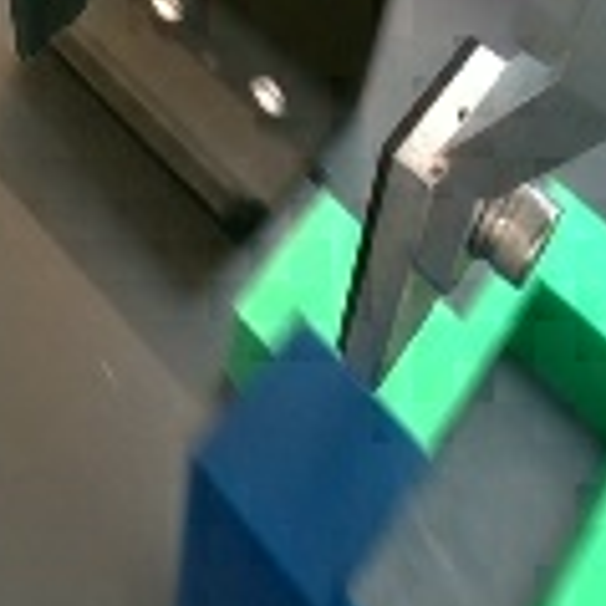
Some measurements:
Query: How far do you reckon pixel (588, 134) is from pixel (272, 160)? Report lengths in cm. Return JSON.
Result: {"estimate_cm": 19.2}
Query: depth from camera for pixel (272, 160)
Report lengths in cm. Return JSON.
Result: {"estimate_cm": 28.5}
Query: checking depth order, pixel (180, 455) or pixel (567, 109) nearer the camera? Return JSON.
Result: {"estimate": "pixel (567, 109)"}
Query: In this picture, how far from the camera is pixel (119, 303)? Report lengths in cm. Return JSON.
Result: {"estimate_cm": 25.8}
Query: Which is nearer to us in this shot, pixel (588, 134) or pixel (399, 455)? Return JSON.
Result: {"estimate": "pixel (588, 134)"}
Query: Depth estimate for pixel (323, 430), please. Report lengths in cm. Return JSON.
Result: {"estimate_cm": 14.2}
